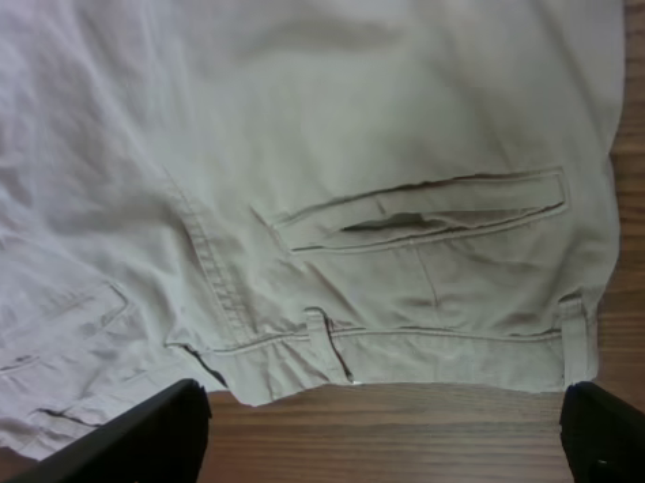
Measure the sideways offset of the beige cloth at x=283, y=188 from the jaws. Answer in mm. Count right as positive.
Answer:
-55
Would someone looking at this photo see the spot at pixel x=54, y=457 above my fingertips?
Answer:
no
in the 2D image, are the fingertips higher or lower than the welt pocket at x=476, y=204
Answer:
lower
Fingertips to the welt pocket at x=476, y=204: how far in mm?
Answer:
143
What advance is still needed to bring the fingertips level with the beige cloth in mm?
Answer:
159
